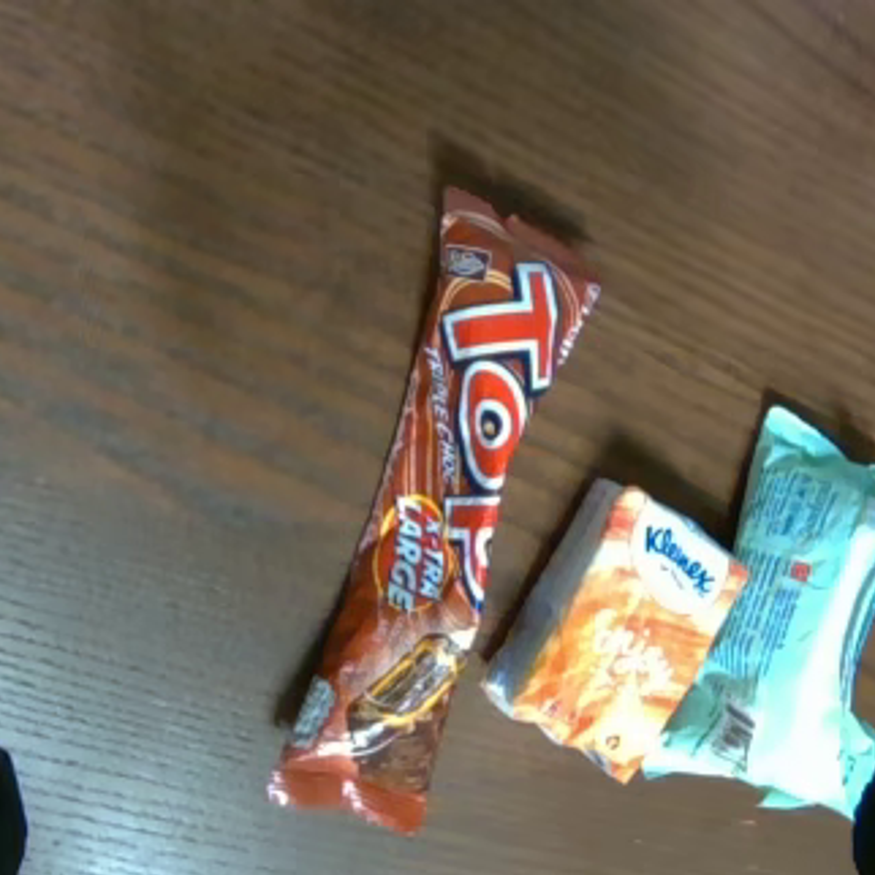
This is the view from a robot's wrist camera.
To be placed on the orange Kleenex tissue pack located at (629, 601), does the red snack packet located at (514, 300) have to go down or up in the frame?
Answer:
down
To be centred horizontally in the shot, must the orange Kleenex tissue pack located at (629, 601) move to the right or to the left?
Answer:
left
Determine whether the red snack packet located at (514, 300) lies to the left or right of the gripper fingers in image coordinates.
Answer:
right
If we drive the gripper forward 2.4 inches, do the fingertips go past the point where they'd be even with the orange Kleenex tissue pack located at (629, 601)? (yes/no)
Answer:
no
